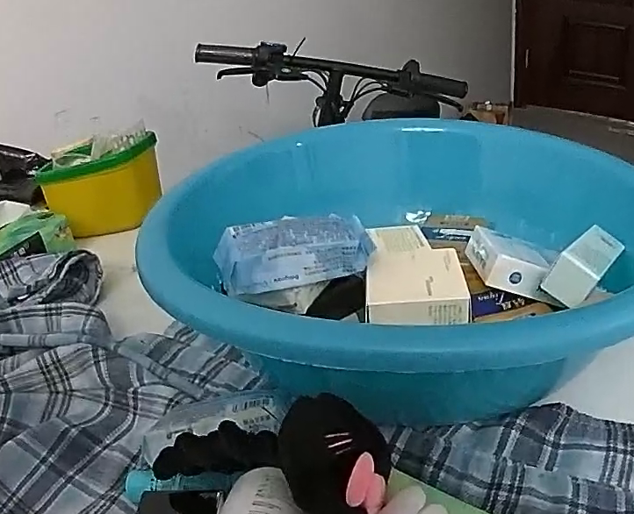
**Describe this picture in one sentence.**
A large round basin holding small boxes and a soft packet sits among plaid cloth and other household items, with bicycle-style handlebars and a pale wall behind it.

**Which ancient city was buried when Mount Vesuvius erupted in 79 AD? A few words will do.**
Pompeii, in Roman Italy

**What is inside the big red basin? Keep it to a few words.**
The basin is blue; it holds boxes and a packet.

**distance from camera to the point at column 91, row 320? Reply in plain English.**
Along the camera's viewing axis, the point at column 91, row 320 is 0.377 meters out.

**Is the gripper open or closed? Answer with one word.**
Unclear

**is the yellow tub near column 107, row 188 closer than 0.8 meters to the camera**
yes

